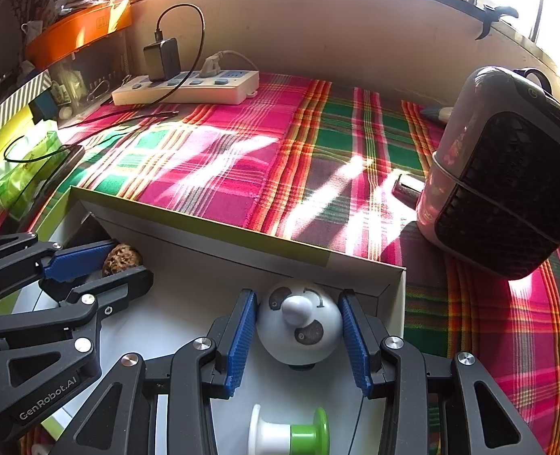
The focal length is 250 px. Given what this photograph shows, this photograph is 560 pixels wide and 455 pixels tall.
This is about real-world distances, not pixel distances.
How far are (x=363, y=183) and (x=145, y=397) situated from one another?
0.657 ft

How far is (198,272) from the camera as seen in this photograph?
0.142 meters

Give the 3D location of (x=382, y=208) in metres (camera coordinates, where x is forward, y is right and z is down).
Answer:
(0.178, 0.078, -0.014)

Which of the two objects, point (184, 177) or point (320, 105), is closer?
point (184, 177)

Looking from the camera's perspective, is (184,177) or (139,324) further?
(184,177)

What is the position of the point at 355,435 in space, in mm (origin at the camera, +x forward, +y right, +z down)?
(85, 35, 101)

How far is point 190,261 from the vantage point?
14.6 cm

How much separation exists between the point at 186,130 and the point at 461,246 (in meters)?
0.273

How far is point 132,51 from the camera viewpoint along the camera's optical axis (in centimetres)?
38.4

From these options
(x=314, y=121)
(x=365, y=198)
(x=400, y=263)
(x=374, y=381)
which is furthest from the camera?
(x=314, y=121)

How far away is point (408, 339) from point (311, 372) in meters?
0.059

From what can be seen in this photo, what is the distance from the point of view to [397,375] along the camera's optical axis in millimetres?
59

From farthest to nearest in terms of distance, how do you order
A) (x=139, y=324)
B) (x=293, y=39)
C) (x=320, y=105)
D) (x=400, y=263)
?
(x=293, y=39)
(x=320, y=105)
(x=400, y=263)
(x=139, y=324)

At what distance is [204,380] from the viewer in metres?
0.065

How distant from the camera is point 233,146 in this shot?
0.710 feet

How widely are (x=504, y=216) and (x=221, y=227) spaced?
0.160 m

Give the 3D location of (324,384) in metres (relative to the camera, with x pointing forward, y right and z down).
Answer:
(0.105, 0.021, 0.078)

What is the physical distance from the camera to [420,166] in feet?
0.709

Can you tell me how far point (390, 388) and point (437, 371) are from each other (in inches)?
0.70

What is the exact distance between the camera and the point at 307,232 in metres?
0.163

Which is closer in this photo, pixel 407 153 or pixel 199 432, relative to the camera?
pixel 199 432

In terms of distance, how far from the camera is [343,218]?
172mm

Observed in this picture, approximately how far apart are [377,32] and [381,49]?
0.100ft
